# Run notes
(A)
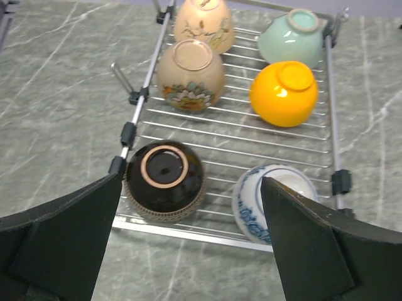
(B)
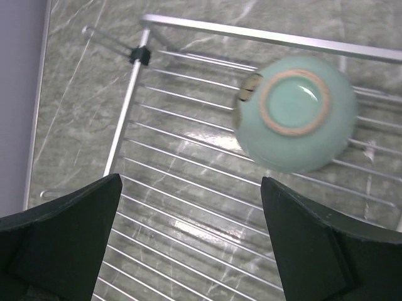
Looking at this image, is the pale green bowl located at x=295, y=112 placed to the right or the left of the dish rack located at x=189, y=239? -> right
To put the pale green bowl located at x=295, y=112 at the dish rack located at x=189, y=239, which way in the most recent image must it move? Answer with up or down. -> down
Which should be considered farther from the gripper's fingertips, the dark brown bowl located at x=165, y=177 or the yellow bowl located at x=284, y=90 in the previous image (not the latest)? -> the yellow bowl
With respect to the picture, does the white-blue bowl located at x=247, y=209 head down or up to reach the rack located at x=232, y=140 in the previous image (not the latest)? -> up
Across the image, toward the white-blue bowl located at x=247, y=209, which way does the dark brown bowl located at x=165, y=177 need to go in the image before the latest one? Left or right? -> right
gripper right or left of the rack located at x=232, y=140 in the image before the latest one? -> left
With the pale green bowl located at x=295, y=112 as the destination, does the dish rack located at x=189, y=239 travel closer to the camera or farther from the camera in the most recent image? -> closer
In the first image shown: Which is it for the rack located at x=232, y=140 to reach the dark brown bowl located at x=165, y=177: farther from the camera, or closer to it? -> closer
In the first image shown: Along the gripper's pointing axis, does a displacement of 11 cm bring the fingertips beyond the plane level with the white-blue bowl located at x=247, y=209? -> yep
